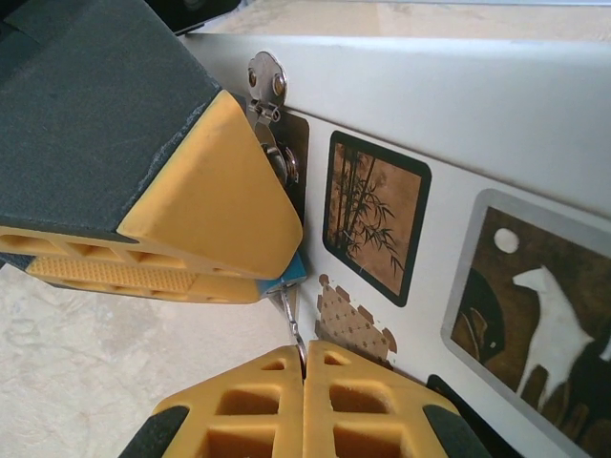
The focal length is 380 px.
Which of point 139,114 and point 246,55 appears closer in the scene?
point 139,114

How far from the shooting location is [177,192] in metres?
0.068

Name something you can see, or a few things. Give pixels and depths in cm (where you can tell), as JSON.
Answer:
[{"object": "thin metal key", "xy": [291, 320]}, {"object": "round metal clasp", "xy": [267, 74], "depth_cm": 9.1}]

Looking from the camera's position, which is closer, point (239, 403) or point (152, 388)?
point (239, 403)

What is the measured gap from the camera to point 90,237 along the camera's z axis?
0.208 ft

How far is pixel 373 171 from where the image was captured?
72 millimetres

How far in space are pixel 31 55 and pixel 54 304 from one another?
0.291 meters

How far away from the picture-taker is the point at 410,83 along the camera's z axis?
5.6 centimetres

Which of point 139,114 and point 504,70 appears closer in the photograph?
point 504,70

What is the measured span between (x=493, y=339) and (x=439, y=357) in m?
0.013

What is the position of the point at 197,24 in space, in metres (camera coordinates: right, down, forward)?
(-0.039, -0.075, 0.139)

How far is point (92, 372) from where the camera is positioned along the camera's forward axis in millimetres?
247

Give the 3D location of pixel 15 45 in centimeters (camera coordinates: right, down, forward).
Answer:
(-5.3, -3.4, 6.9)

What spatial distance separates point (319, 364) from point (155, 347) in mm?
203

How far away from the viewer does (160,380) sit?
0.754 feet

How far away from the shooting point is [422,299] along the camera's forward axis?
69 millimetres

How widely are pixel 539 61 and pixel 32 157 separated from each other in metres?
0.075

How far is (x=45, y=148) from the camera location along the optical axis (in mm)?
64
